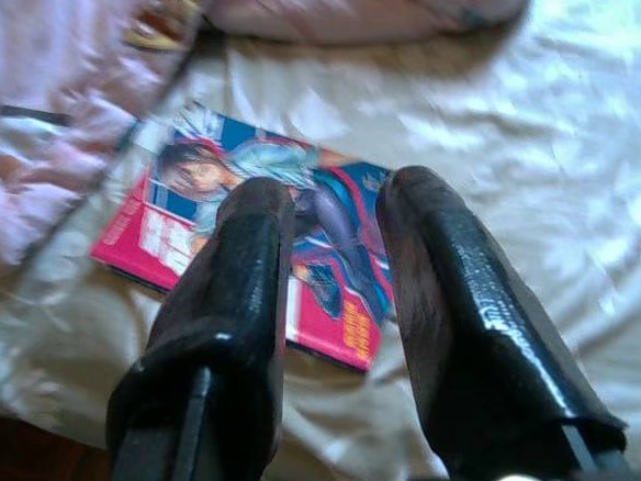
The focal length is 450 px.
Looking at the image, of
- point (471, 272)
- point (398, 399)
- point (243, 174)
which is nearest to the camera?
point (471, 272)

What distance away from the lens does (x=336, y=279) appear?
30.5 cm

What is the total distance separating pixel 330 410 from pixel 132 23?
33.8 cm

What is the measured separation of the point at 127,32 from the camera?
14.11 inches

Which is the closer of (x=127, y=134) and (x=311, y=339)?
(x=311, y=339)

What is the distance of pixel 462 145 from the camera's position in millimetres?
367

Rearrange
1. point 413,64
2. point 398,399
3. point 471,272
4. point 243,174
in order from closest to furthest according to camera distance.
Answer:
point 471,272
point 398,399
point 243,174
point 413,64

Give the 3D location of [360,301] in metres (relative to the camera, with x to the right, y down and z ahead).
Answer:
(0.027, 0.041, 0.299)

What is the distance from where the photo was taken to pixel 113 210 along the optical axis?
1.102 feet

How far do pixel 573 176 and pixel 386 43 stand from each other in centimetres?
20.7

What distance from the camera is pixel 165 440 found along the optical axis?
0.06 metres

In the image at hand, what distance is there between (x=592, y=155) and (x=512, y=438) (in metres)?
0.37

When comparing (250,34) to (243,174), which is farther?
(250,34)

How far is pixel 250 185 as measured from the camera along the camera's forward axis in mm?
89

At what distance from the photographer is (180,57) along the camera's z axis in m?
0.37

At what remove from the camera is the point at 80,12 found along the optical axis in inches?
14.18

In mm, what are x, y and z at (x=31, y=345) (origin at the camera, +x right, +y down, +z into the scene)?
(-202, 73, 312)

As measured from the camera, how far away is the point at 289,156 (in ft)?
1.14

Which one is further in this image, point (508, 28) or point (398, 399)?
point (508, 28)

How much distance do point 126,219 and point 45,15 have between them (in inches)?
7.34

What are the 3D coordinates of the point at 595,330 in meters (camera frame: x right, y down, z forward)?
(0.192, 0.062, 0.303)

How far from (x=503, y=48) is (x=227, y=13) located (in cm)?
26.1

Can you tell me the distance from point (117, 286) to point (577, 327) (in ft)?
1.06
